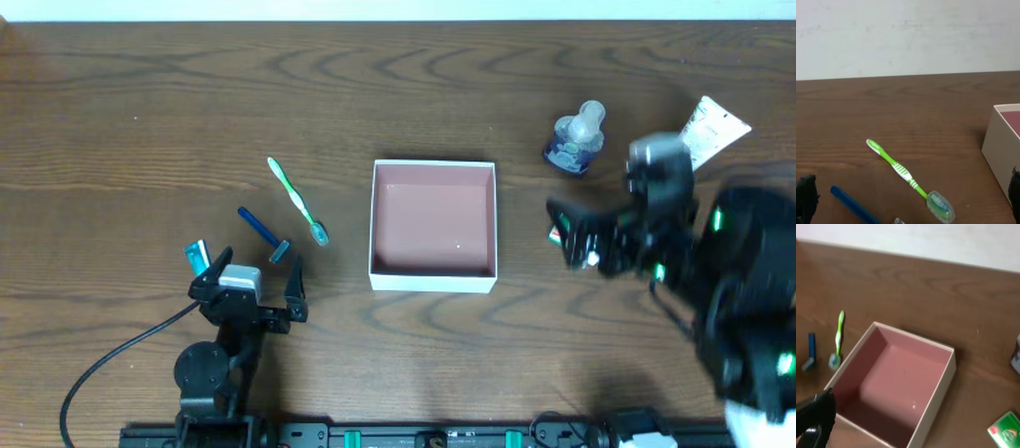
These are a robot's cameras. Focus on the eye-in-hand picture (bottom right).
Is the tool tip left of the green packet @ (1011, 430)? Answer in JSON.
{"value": true}
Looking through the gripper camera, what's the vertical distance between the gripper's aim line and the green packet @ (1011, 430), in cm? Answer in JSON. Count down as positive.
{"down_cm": 21.9}
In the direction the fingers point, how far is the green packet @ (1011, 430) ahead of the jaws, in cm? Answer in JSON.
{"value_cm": 17.2}
